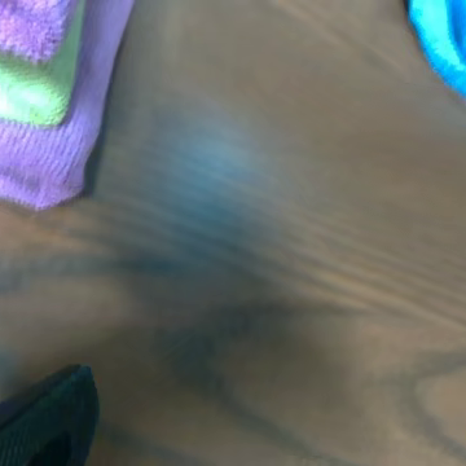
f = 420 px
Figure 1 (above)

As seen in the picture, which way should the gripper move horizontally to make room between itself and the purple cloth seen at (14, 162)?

Right

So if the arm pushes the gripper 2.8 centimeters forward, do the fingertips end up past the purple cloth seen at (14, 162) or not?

No

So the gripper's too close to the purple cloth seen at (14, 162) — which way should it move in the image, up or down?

Down

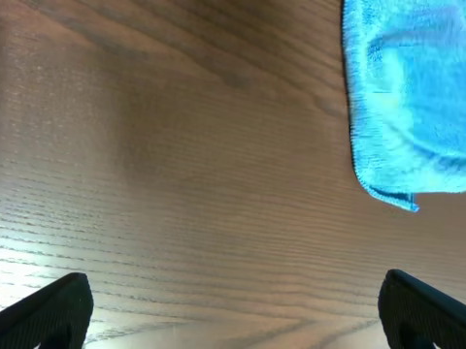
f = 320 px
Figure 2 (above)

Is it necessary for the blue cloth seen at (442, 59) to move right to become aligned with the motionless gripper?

No

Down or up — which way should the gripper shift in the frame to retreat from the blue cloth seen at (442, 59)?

Down

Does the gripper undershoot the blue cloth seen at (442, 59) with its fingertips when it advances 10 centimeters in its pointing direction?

Yes

